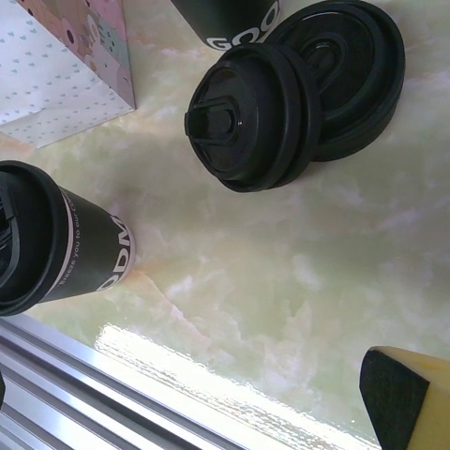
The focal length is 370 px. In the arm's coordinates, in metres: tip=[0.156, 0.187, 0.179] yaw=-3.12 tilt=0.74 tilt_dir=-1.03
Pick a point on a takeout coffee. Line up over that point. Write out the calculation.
Takeout coffee: at (13, 238)
Spot straight below the gripper: (284, 321)
Offset right in the image ≈ -0.107 m
Offset up in the image ≈ 0.048 m
Image right, in the arm's axes = (cos(yaw), sin(yaw)) = (cos(-3.12), sin(-3.12)) = (-1.000, -0.022)
Image up, in the arm's axes = (-sin(yaw), cos(yaw)) = (0.022, -1.000)
Move = offset right * image right + offset up * image up = -0.107 * (-1.000, -0.022) + 0.048 * (0.022, -1.000) = (0.108, -0.046) m
Goal = tip + move = (0.156, 0.187) + (0.108, -0.046) = (0.264, 0.141) m
Distance to move = sqrt(0.108^2 + (-0.046)^2) = 0.117 m
Lined up to begin with (within 0.02 m)? 0.117 >= 0.02, so no
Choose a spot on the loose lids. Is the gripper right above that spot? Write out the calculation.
Loose lids: at (292, 89)
Spot straight below the gripper: (284, 321)
Offset right in the image ≈ 0.026 m
Offset up in the image ≈ 0.122 m
Image right, in the arm's axes = (cos(yaw), sin(yaw)) = (cos(-3.12), sin(-3.12)) = (-1.000, -0.022)
Image up, in the arm's axes = (-sin(yaw), cos(yaw)) = (0.022, -1.000)
Move = offset right * image right + offset up * image up = 0.026 * (-1.000, -0.022) + 0.122 * (0.022, -1.000) = (-0.023, -0.123) m
Goal = tip + move = (0.156, 0.187) + (-0.023, -0.123) = (0.133, 0.064) m
Distance to move = sqrt((-0.023)^2 + (-0.123)^2) = 0.125 m
Lined up (within 0.02 m)? 0.125 >= 0.02, so no
